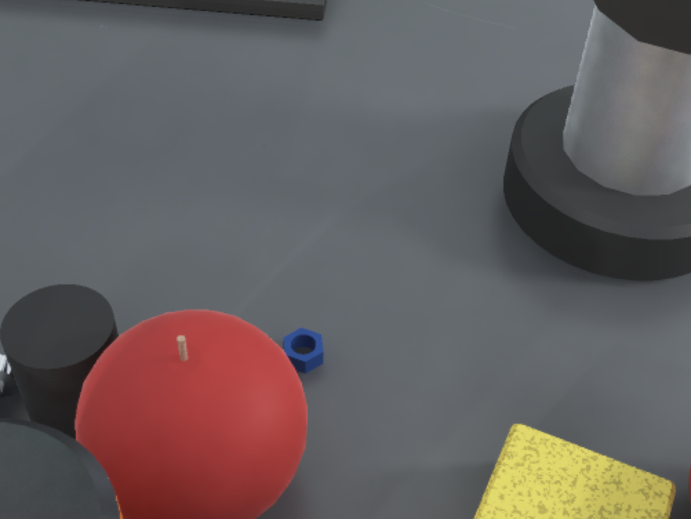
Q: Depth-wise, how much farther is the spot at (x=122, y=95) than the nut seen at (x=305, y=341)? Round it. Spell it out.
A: twelve centimetres
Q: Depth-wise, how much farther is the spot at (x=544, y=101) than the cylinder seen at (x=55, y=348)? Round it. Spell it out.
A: thirteen centimetres
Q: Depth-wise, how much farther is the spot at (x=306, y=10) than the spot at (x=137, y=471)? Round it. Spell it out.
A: twenty-eight centimetres
